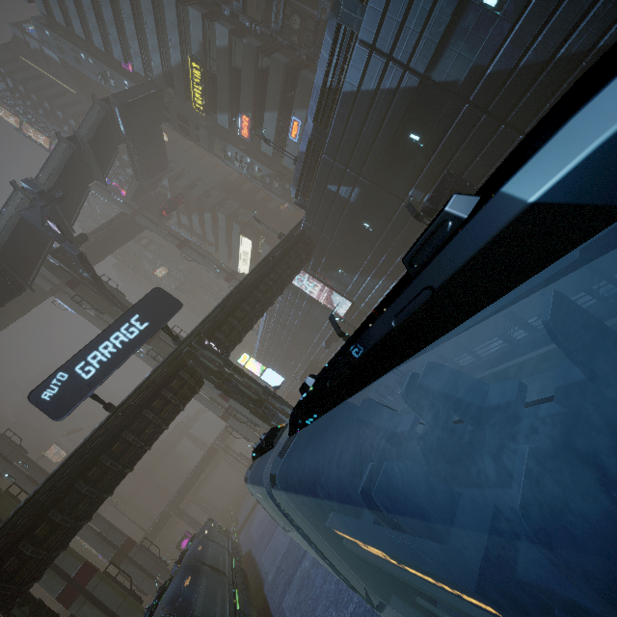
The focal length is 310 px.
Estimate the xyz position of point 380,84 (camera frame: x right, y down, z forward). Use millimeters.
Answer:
(3629, -11324, 15586)

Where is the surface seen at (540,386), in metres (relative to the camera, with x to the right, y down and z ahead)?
(6.09, 2.04, 8.11)

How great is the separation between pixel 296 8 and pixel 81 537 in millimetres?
50956

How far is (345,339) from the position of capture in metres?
10.4

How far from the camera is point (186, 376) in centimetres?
1798

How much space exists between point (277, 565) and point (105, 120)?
4527 centimetres

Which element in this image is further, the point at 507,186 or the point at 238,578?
the point at 238,578

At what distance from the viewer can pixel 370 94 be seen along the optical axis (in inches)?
628

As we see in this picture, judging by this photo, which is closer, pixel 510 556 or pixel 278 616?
pixel 510 556

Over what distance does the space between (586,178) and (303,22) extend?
115 feet

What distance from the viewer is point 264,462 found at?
507 inches

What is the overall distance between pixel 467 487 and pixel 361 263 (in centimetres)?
2248

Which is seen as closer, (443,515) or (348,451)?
(443,515)

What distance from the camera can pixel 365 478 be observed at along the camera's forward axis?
312 centimetres

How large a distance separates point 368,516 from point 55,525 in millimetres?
17350

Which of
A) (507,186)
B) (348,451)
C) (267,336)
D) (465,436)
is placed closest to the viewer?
(507,186)

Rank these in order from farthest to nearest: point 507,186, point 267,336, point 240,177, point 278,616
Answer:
1. point 240,177
2. point 267,336
3. point 278,616
4. point 507,186

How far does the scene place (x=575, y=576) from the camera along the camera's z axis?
4.48ft

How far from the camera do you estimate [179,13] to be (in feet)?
94.1

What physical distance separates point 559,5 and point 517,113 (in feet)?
11.0

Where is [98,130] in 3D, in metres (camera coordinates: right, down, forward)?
(-22.07, -18.72, 32.47)

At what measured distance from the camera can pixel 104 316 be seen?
3897cm

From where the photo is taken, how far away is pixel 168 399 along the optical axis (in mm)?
17547
